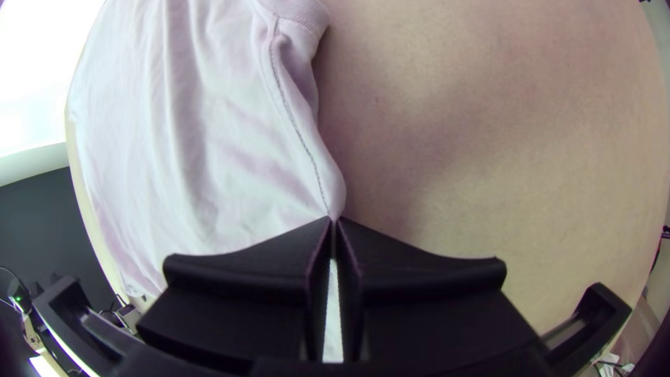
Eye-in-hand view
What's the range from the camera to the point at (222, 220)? Looks like 16.0 cm.
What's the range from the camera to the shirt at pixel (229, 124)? Looks like 13.6 cm.
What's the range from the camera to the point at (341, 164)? Looks like 12.5 cm.
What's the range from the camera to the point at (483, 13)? Looks like 7.8 cm.
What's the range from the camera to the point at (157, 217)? Looks like 20.0 cm.
